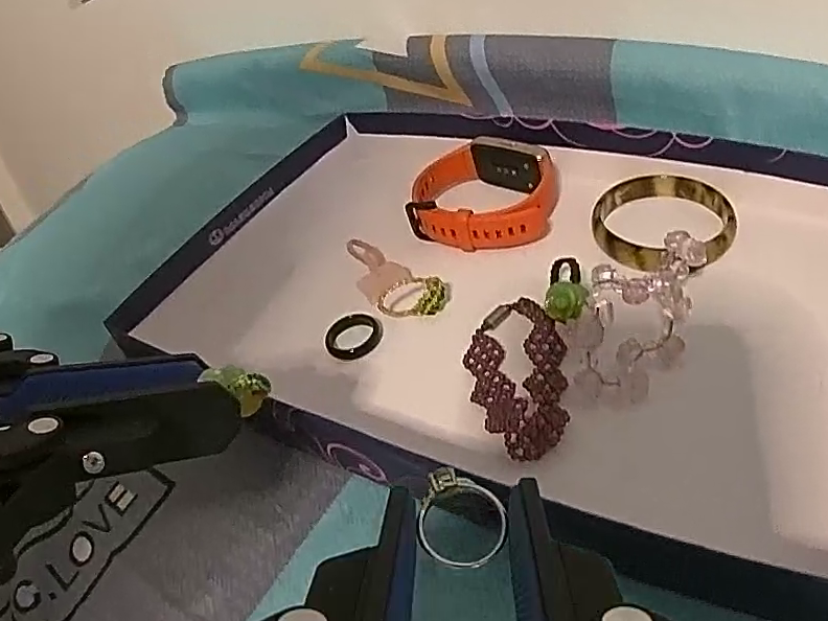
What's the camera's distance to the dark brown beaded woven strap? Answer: 0.202 meters.
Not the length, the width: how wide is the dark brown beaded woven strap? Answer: 0.033 meters.
